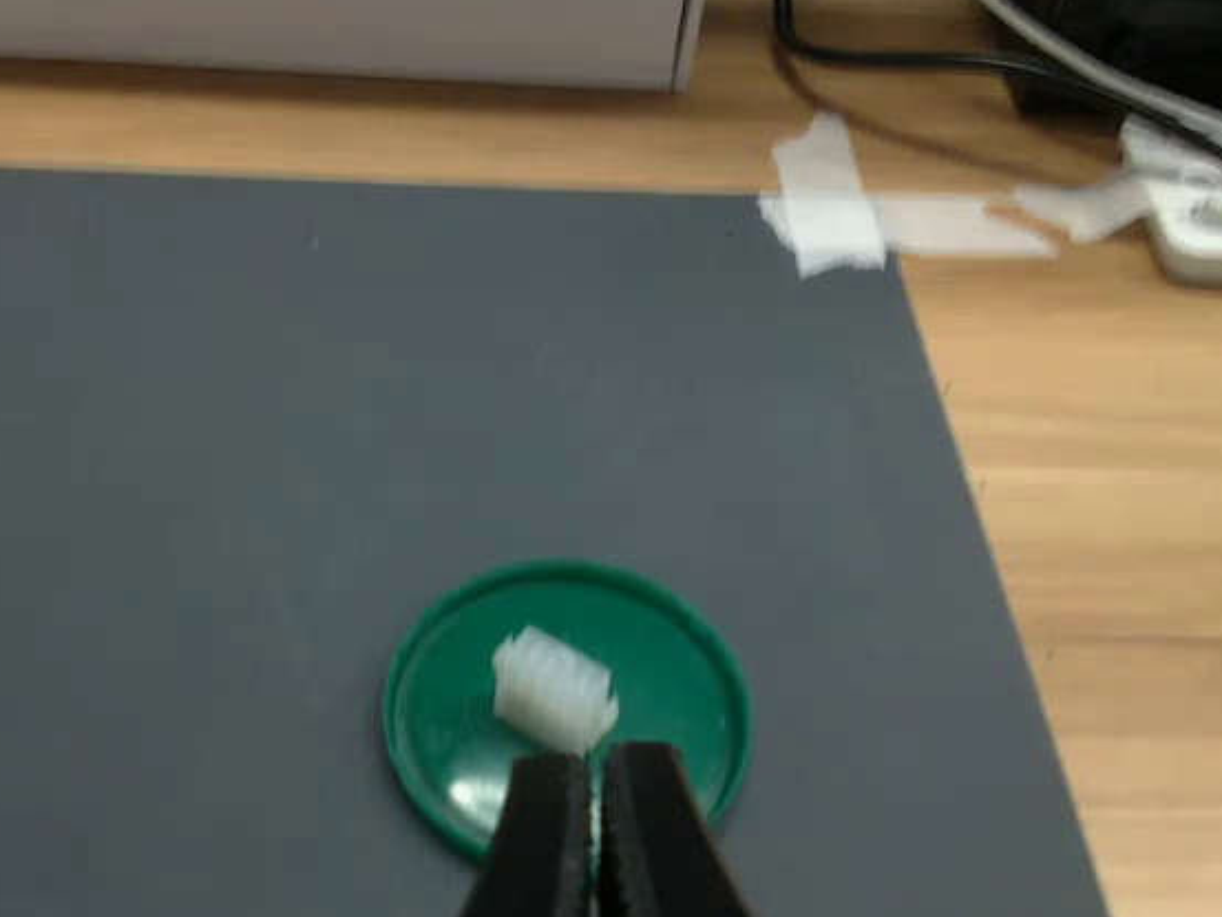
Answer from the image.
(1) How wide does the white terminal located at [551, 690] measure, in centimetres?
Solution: 2.3 centimetres.
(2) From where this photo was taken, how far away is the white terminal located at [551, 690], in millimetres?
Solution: 307 millimetres.
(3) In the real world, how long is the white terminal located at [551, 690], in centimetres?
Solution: 3.2 centimetres.
